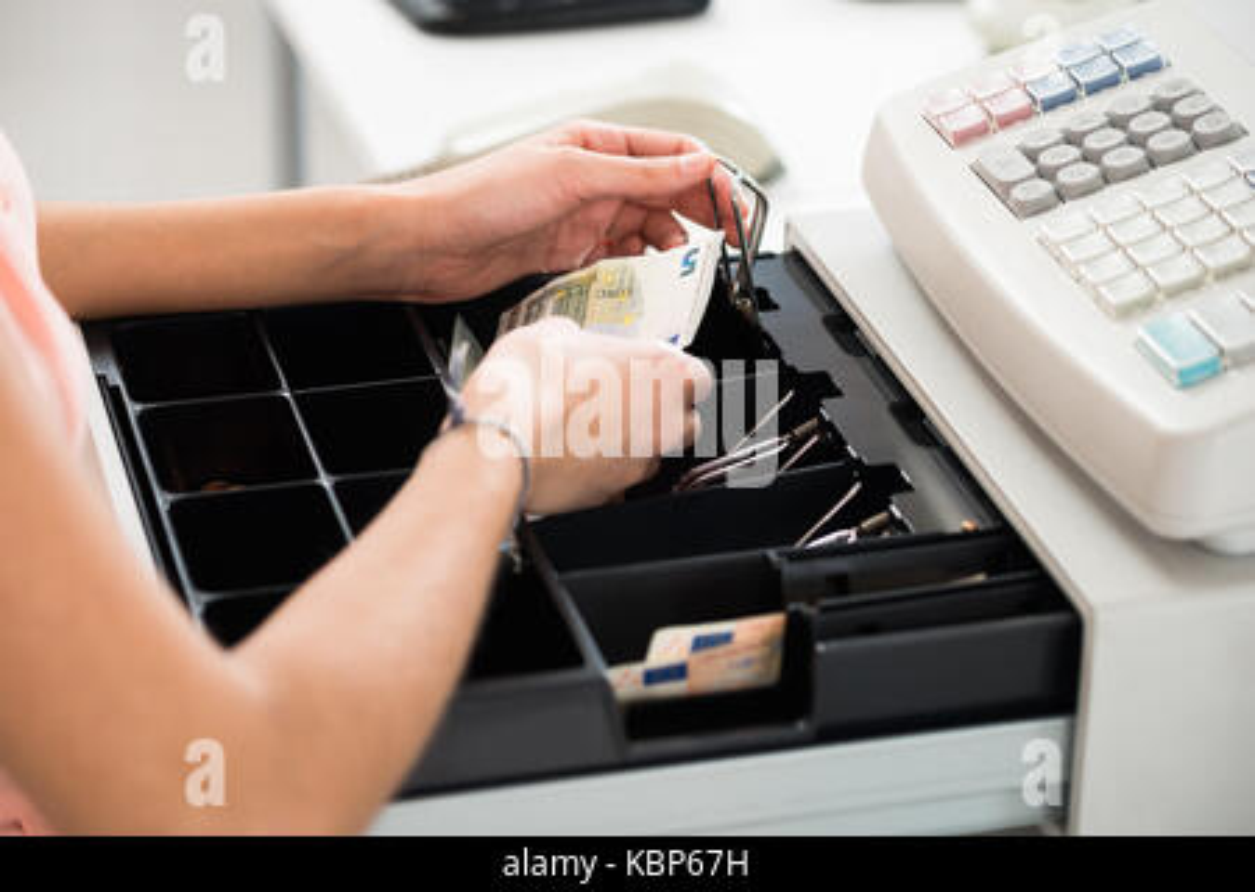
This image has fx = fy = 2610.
<question>From the black cash drawer insert located at <598, 572>, how far is the euro banknote located at <631, 294>? Report lengths in centimetres. Digits only.</question>
<answer>21.0</answer>
<question>For this image, determine the depth of the black cash drawer insert located at <598, 572>. Report lengths in centimetres. Digits only.</question>
<answer>94.9</answer>
<question>Measure how far the green key on register located at <1178, 349> and the point at <54, 673> are from each other. Report lengths in centimetres. Digits only.</question>
<answer>40.8</answer>
<question>Checking: how far is the point at <54, 673> from my camera right now? Report lengths in centimetres. Digits only.</question>
<answer>84.3</answer>
<question>Tell me which of the euro banknote located at <631, 294> and the green key on register located at <1178, 349> is more distant from the lens.</question>
<answer>euro banknote</answer>
<question>How far off is the point at <955, 394> from whoever took this picture? Report lengths in centimetres. Digits only.</question>
<answer>103.0</answer>
<question>How far away does the point at <980, 664> sit from the point where this was shot? Report lengths in centimetres. Digits only.</question>
<answer>92.6</answer>
